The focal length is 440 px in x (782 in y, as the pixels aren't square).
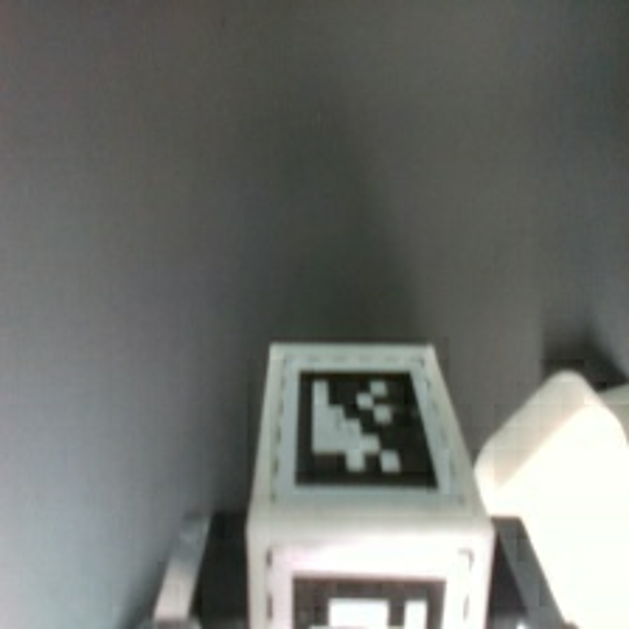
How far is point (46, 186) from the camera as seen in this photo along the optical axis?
0.582 feet

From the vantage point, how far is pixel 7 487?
20.0cm

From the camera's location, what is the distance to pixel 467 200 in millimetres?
185

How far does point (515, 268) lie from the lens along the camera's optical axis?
0.624 ft

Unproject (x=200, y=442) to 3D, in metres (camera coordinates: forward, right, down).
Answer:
(0.200, -0.053, 0.034)

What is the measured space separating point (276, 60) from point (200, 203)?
0.146 feet

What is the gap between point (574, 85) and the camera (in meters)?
0.178

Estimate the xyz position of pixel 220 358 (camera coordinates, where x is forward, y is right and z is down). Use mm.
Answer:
(193, -43, 12)

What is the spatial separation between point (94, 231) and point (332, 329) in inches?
3.97

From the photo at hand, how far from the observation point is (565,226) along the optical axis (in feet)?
0.616

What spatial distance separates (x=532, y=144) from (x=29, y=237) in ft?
0.674

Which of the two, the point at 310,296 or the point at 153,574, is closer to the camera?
the point at 310,296

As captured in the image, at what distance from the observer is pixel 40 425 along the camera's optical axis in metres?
0.195

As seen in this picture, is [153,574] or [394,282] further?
[153,574]

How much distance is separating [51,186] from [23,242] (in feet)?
0.061

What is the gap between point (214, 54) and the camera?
0.171 metres

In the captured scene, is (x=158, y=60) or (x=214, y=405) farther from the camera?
(x=214, y=405)

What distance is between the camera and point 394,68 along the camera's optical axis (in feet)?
0.572

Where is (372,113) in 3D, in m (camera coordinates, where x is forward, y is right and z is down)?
(0.177, 0.021, -0.044)

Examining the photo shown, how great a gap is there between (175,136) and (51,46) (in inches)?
1.90

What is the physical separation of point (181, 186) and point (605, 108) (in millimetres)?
172
